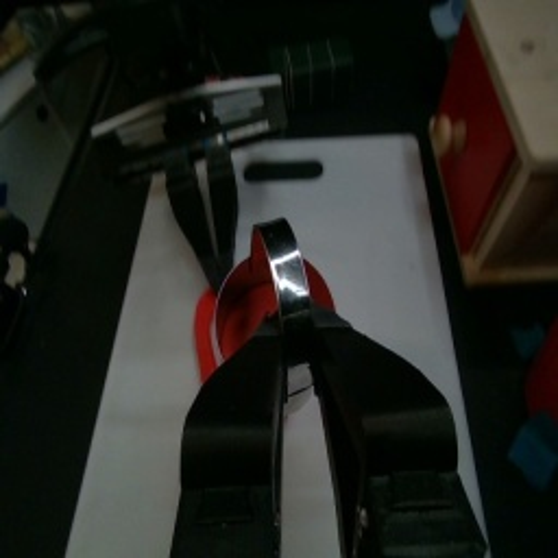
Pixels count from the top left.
Prompt: whether the spot at pixel 105,491 is farther from the viewer than the spot at pixel 299,197
(yes/no)
Response: No.

Prompt: In this picture, how far from the camera is the spot at pixel 64,356 (metres)?
Response: I'd estimate 0.282 metres.

Prompt: Need depth of the spot at pixel 127,240 from the camera. In metres, please.
Response: Estimated at 0.324 metres.

Prompt: I need to know if the spot at pixel 214,216 is closer than 0.18 metres to the camera. (yes/no)
Response: No.

Prompt: What's the depth of the spot at pixel 336,243 in this frame (metres)?
Response: About 0.300 metres from the camera.

Prompt: What distance separates the spot at pixel 64,356 from the spot at pixel 214,216 (metres)?
Response: Around 0.157 metres, point to point.

Prompt: What depth does the camera see the spot at pixel 511,434 at (metres)?
Response: It's roughly 0.228 metres from the lens.

